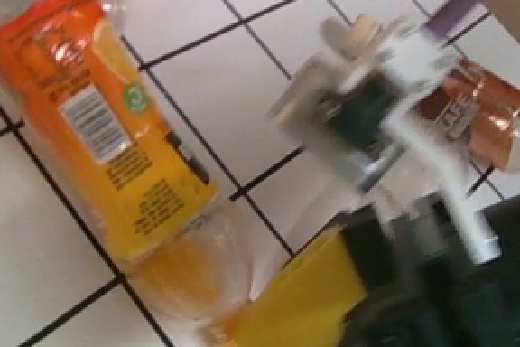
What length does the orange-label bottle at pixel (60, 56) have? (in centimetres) 12.0 cm
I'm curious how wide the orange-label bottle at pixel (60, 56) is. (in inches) 2.0 in
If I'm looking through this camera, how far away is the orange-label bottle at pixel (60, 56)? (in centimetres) 32.3 cm
